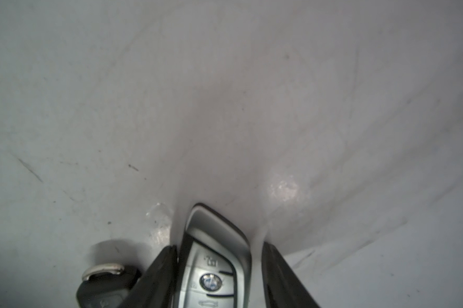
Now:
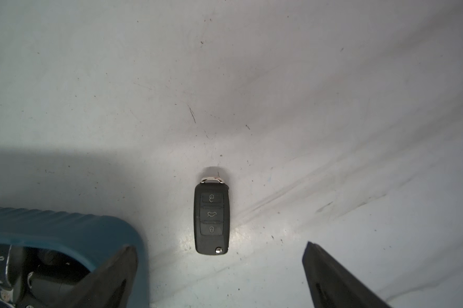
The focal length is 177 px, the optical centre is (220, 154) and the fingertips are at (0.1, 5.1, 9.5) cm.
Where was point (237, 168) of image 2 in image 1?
[143, 235]
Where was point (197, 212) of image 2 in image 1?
out of view
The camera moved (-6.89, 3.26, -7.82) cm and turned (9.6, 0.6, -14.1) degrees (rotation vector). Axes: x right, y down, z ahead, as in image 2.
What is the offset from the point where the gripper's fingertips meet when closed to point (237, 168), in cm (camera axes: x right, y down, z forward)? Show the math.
Match in image 1: (143, 235)
Lens distortion: small
Without the rotation = (143, 235) rotated by (-9.6, -0.6, 14.1) degrees = (111, 250)
Parallax in x = 111 − 237 = -126 px
Pixels from centre = 111 − 220 = -109 px
Depth = (focal length × move right − pixels from centre × move ahead) / parallax = (177 × (-6.89) − (-109) × (-7.82)) / (-126) = (-1219.53 − 852.38) / (-126) = -2071.91 / (-126) = 16.4 cm
Right of the camera = (x − centre x) × depth / focal length = (237 − 220) × 16.4 / 177 = 1.6 cm
Down from the camera = (y − centre y) × depth / focal length = (168 − 154) × 16.4 / 177 = 1.3 cm
Offset = (right, down, depth) − fingertips = (1.6, 1.3, 16.4) − (0.1, 5.1, 9.5) = (1.5, -3.8, 6.9) cm
Between the fingers? no
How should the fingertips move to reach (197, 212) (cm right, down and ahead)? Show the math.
Match in image 1: out of view, so can't triangulate
Estimated depth ≈ 15.7 cm
Right of the camera ≈ -2.0 cm
Down from the camera ≈ 4.8 cm
Offset = (right, down, depth) − fingertips = (-2.0, 4.8, 15.7) − (0.1, 5.1, 9.5) = (-2.1, -0.3, 6.2) cm
Between the fingers? no
